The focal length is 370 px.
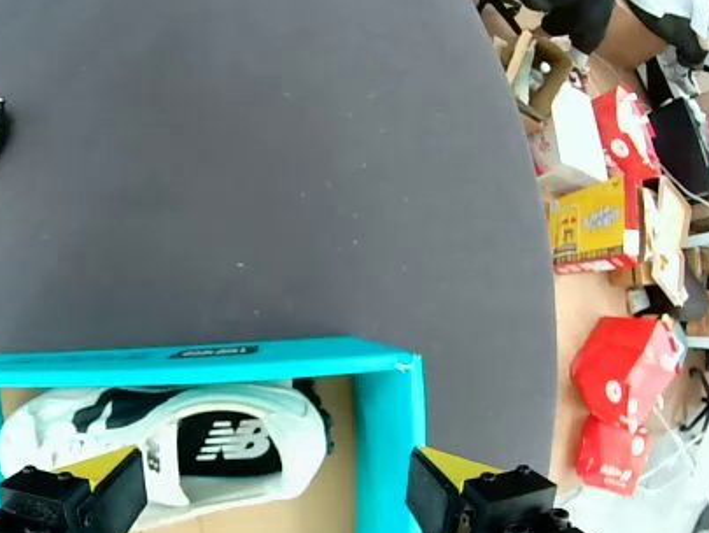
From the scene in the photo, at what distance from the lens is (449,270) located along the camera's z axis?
342 mm

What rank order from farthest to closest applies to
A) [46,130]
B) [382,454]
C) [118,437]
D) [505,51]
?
[505,51] > [46,130] > [382,454] > [118,437]

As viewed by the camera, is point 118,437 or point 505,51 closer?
point 118,437

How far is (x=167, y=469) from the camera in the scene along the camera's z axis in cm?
17.0

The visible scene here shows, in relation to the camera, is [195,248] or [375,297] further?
[375,297]

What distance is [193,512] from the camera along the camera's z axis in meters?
0.17

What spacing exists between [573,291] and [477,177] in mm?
1177

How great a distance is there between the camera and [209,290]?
291 mm

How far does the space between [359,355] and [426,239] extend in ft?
0.62

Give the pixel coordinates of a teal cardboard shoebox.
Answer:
(195, 362)

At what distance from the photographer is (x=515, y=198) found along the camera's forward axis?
0.37 m

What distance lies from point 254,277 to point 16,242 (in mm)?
252

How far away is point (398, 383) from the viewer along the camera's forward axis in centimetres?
19.6

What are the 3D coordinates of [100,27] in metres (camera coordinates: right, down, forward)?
(-0.278, -0.307, 0.300)

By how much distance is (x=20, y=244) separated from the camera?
253mm

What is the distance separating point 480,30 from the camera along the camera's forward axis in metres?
0.41

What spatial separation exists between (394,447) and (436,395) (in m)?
0.13

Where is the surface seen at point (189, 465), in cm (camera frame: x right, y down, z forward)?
(-11.7, 14.6, 22.4)
